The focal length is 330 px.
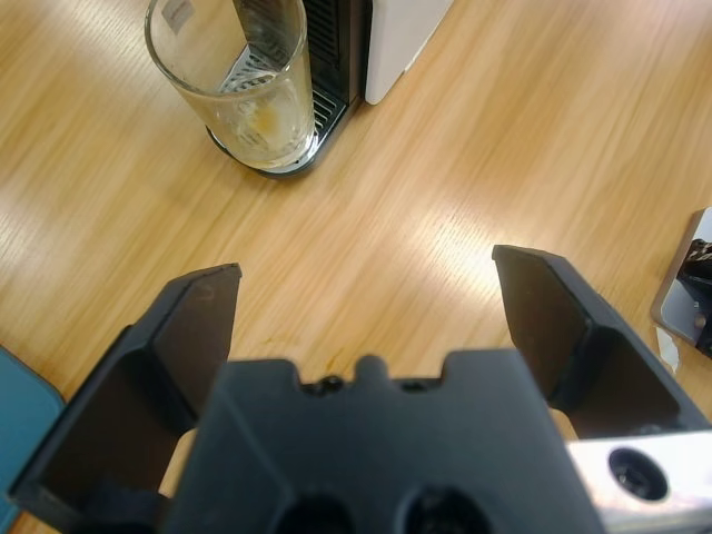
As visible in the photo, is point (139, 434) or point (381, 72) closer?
point (139, 434)

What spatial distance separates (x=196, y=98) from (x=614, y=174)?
0.311m

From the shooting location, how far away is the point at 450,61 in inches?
10.68

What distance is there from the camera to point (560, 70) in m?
0.277

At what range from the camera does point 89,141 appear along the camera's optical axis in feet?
0.809

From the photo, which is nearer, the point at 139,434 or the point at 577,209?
the point at 139,434

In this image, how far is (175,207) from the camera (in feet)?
0.811

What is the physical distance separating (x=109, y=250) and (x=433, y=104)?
0.273 metres

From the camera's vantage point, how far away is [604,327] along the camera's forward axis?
2.81 inches

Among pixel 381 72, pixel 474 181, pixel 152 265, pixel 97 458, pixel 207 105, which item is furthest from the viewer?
pixel 474 181

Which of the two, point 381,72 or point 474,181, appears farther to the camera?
point 474,181

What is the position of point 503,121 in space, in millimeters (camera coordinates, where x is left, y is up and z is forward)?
(-115, 136, 270)

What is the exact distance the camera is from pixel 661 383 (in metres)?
0.061

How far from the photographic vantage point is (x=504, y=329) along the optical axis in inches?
10.09

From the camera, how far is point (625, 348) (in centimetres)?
6.9

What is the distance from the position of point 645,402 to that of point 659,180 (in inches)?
12.15

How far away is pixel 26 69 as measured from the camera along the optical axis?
0.811 feet

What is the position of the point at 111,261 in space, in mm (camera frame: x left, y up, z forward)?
(184, 19, 241)

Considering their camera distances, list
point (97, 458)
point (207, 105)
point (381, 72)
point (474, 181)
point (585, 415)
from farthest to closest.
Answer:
point (474, 181) > point (381, 72) > point (207, 105) > point (585, 415) > point (97, 458)

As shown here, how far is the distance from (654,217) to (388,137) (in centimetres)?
23.1

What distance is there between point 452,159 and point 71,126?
29.5cm

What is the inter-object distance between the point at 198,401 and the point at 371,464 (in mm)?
61

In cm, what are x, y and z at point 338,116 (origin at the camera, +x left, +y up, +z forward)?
(1.7, 12.2, 23.4)
